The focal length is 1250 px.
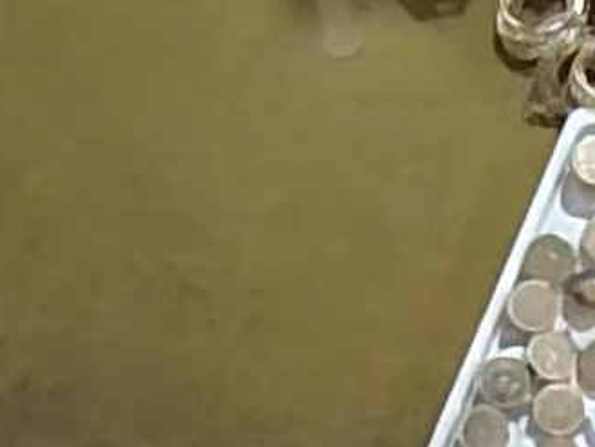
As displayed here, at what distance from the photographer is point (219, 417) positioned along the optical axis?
29.0 cm

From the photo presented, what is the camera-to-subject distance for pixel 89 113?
0.987 feet

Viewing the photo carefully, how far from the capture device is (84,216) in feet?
0.977

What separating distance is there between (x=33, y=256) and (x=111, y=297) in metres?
0.020

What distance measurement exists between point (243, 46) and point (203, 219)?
43 mm

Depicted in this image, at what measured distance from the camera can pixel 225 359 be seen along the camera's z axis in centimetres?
29.2

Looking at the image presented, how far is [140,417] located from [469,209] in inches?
3.49

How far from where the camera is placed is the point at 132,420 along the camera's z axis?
29.1 cm

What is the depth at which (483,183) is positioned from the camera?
29.1cm

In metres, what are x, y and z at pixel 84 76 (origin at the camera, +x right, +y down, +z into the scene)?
(-0.050, -0.035, 0.303)

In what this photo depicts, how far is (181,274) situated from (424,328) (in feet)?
0.189

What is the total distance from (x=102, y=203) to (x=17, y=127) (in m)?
0.027

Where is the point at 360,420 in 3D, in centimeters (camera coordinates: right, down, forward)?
(1.4, 4.4, 28.5)

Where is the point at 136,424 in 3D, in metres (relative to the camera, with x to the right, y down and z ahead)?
(-0.036, 0.045, 0.291)

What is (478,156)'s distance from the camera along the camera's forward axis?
0.958 feet

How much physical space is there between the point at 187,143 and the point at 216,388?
0.188 ft

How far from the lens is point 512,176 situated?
290 millimetres

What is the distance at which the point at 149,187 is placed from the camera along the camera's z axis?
0.298 metres
